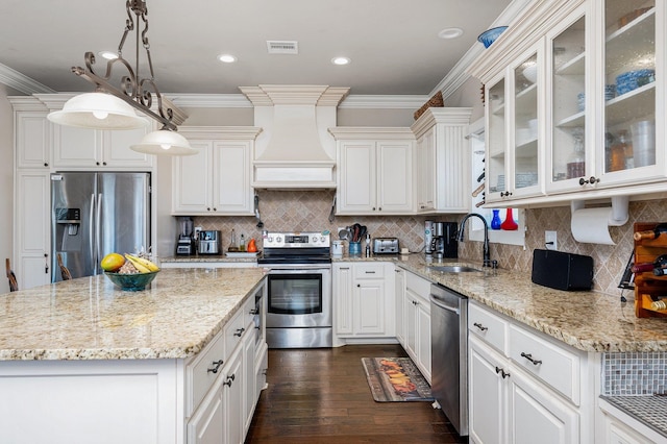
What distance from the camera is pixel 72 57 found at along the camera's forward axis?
347 cm

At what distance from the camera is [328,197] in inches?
179

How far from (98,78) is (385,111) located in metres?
3.45

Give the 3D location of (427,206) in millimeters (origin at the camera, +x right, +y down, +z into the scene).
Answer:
(915, -147, 3865)

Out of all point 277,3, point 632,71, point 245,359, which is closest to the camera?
point 632,71

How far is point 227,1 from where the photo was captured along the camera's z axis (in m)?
2.59

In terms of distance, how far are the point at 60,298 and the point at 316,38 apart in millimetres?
2465

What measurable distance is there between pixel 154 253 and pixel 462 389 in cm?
296

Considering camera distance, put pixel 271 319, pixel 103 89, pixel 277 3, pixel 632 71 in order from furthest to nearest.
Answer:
pixel 271 319 > pixel 277 3 > pixel 103 89 > pixel 632 71

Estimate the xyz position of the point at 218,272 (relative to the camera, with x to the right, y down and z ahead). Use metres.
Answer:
(-0.78, 0.34, 2.71)

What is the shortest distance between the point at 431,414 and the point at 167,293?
179 cm

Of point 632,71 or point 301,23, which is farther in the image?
point 301,23

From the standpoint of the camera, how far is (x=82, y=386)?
1104 mm

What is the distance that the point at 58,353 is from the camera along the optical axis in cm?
105

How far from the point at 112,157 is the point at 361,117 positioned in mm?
2630

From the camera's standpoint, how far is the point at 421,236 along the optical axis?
181 inches

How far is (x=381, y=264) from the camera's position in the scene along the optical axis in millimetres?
3959

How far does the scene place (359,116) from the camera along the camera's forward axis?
4.59 meters

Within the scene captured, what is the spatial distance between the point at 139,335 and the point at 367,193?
128 inches

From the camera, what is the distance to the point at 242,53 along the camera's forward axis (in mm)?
3389

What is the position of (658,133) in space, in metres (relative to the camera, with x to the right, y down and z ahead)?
(1.00, -0.27, 1.23)

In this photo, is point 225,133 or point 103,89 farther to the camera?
point 225,133

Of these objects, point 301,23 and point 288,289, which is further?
point 288,289
